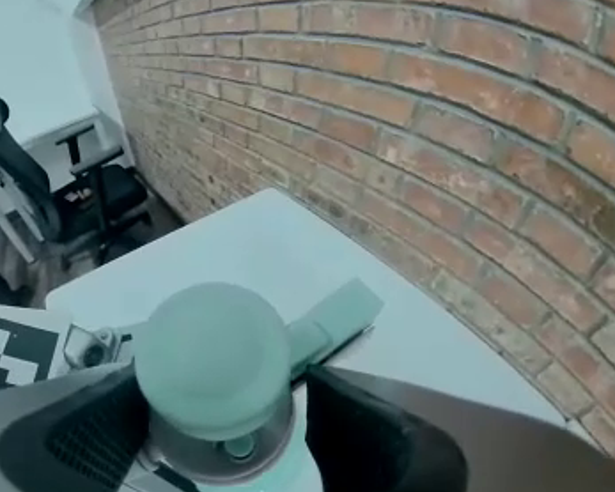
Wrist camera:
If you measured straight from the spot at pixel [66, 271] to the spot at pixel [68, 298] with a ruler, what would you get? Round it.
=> About 51 inches.
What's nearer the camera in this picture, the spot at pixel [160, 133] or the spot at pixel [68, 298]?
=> The spot at pixel [68, 298].
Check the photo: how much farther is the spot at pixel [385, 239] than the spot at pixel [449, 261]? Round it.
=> About 3 inches.
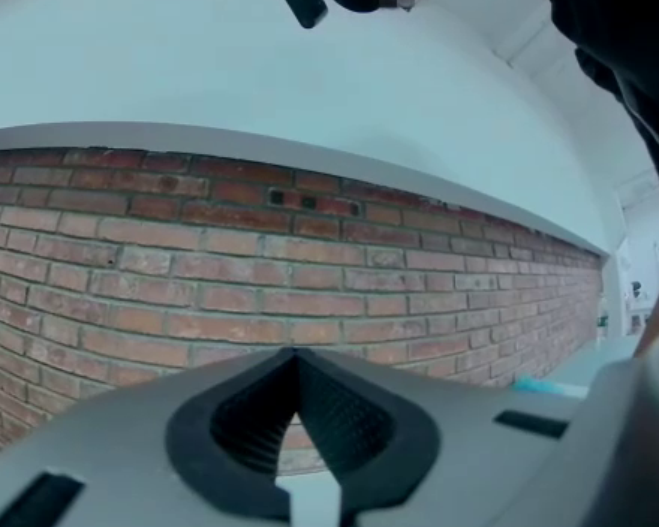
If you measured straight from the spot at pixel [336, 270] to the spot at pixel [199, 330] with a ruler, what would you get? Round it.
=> About 12 inches.
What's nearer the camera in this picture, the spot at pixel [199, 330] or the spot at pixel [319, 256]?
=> The spot at pixel [199, 330].
